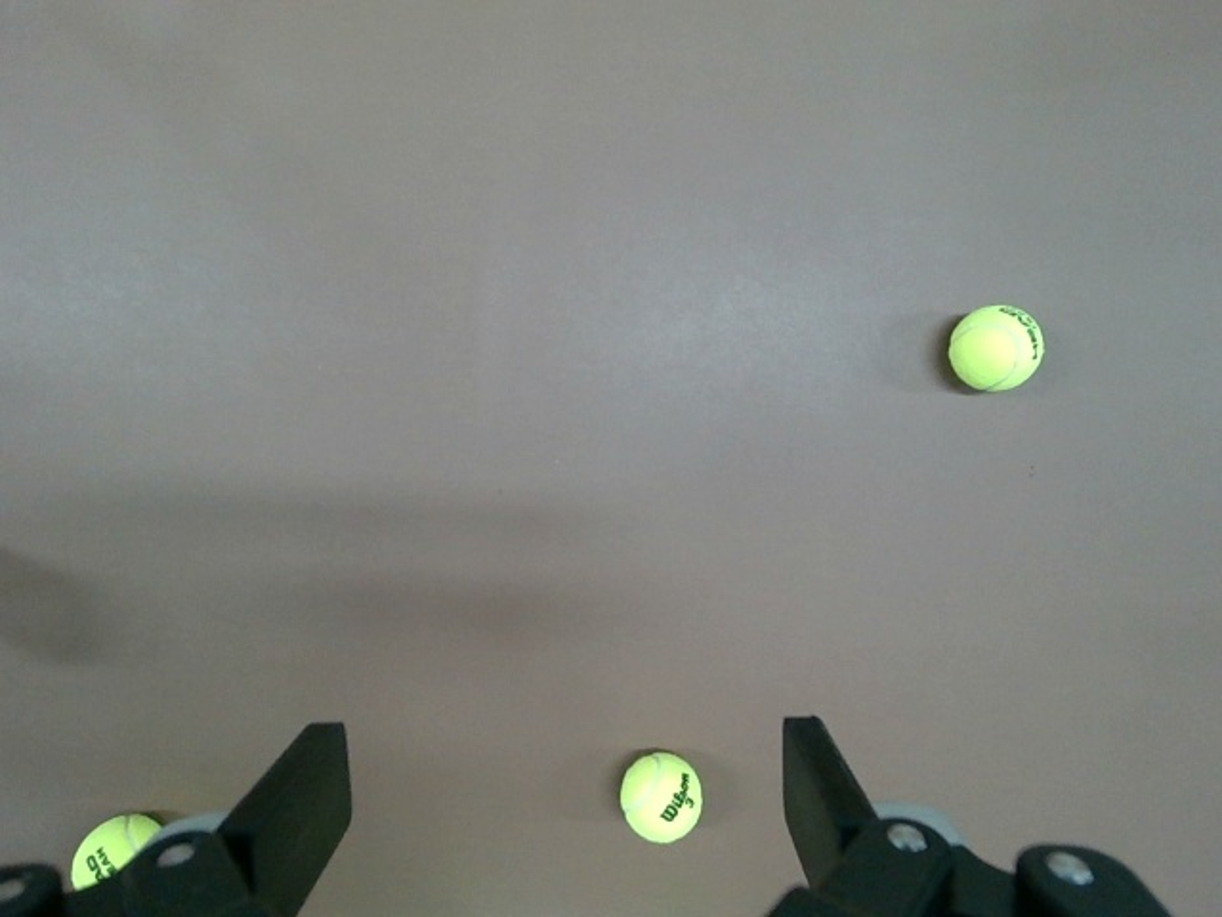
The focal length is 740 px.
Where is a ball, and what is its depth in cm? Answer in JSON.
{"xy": [999, 339], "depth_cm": 55.7}
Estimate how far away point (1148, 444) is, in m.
0.620
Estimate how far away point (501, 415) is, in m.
0.623
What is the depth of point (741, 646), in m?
0.640
